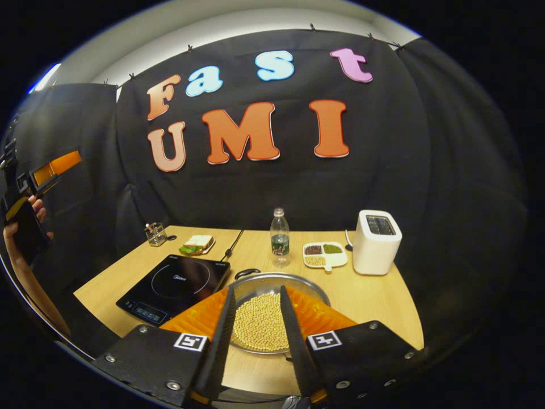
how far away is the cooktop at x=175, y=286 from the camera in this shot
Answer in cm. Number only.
46.0
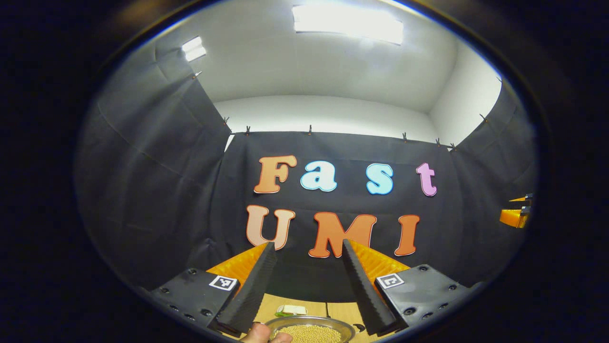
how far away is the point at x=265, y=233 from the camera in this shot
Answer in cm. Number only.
77.1
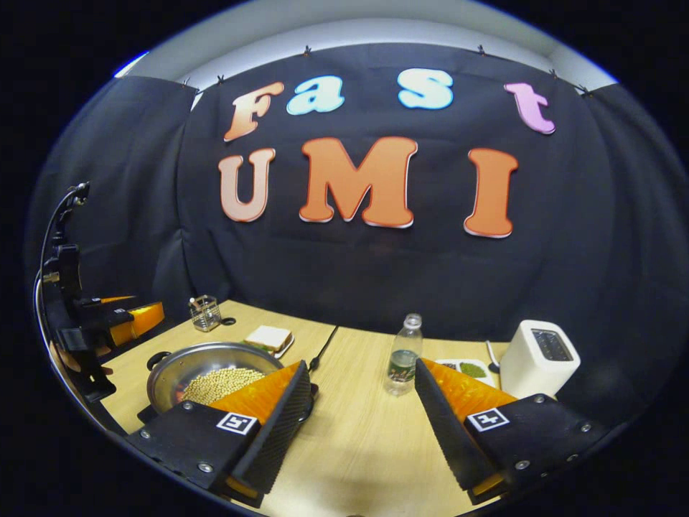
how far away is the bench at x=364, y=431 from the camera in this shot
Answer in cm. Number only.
32.6
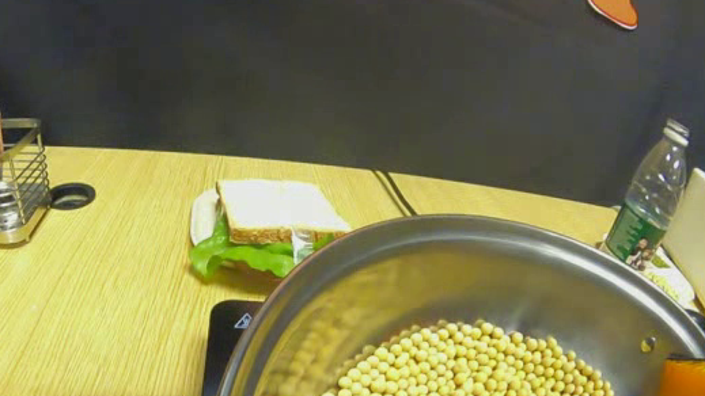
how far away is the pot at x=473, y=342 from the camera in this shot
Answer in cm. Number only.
24.1
